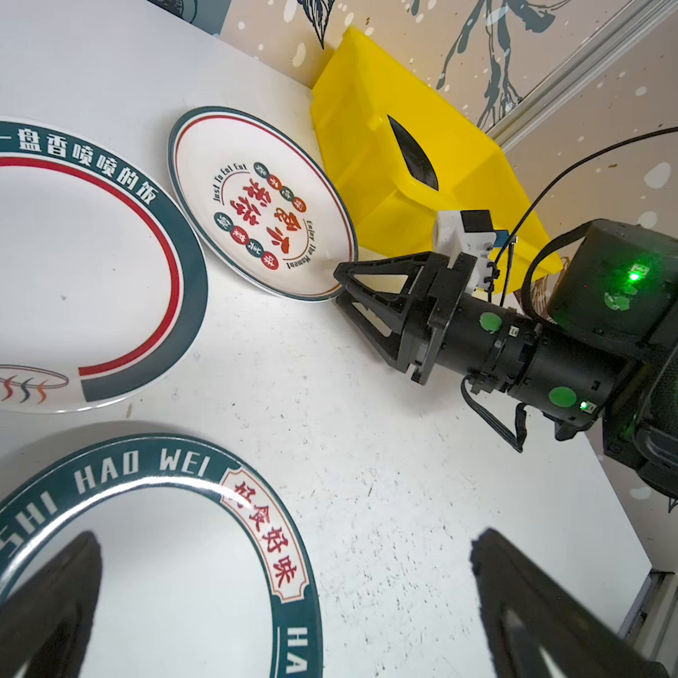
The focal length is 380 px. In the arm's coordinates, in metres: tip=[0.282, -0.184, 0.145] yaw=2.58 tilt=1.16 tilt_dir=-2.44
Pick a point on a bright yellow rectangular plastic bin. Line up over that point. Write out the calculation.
Bright yellow rectangular plastic bin: at (369, 90)
Spot straight below the gripper: (127, 580)
Gap right in the image ≈ 0.128 m
Gap up in the image ≈ 0.404 m
Image right, in the arm's axes = (cos(yaw), sin(yaw)) = (cos(2.58), sin(2.58)) = (-0.846, 0.533)
Image up, in the arm's axes = (-sin(yaw), cos(yaw)) = (-0.533, -0.846)
Move = gap right × image right + gap up × image up = 0.128 × (-0.846, 0.533) + 0.404 × (-0.533, -0.846) = (-0.324, -0.274) m
Target = tip + move = (0.282, -0.184) + (-0.324, -0.274) = (-0.042, -0.458) m
Length of the move = √((-0.324)² + (-0.274)²) = 0.424 m
Lined up already (within 0.02 m)? 0.424 ≥ 0.02, so no
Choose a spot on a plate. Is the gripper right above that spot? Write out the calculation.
Plate: at (11, 262)
Spot straight below the gripper: (127, 580)
Gap right in the image ≈ -0.096 m
Gap up in the image ≈ 0.142 m
Image right, in the arm's axes = (cos(yaw), sin(yaw)) = (cos(2.58), sin(2.58)) = (-0.846, 0.533)
Image up, in the arm's axes = (-sin(yaw), cos(yaw)) = (-0.533, -0.846)
Move = gap right × image right + gap up × image up = -0.096 × (-0.846, 0.533) + 0.142 × (-0.533, -0.846) = (0.006, -0.171) m
Target = tip + move = (0.282, -0.184) + (0.006, -0.171) = (0.288, -0.355) m
Length of the move = √(0.006² + (-0.171)²) = 0.171 m
Lined up (within 0.02 m)? 0.171 ≥ 0.02, so no
